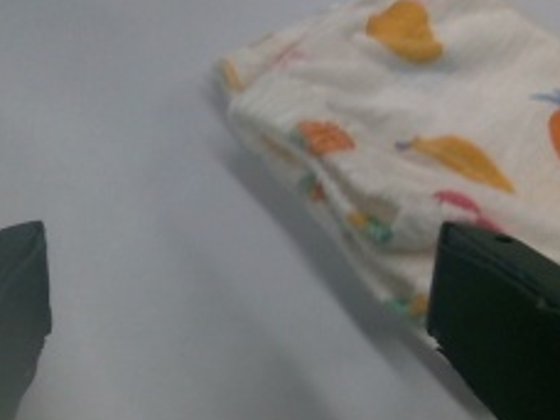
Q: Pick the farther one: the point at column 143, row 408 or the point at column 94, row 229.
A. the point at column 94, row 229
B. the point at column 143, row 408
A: A
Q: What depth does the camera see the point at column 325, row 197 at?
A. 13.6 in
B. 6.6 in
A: B
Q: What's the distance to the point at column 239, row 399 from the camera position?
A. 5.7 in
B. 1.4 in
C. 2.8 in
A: A
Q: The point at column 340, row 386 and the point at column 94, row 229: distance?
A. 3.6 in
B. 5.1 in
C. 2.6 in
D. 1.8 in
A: A
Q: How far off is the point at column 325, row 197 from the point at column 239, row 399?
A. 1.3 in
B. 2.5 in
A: B
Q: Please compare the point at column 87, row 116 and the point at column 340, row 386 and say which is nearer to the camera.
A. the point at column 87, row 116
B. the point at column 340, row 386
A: B
